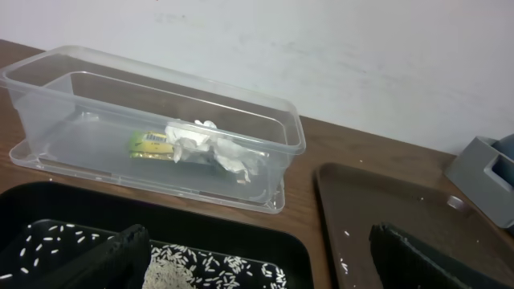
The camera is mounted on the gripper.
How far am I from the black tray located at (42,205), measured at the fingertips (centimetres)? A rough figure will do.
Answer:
I'd put it at 25 centimetres.
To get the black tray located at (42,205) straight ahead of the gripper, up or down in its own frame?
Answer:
You'd move down.
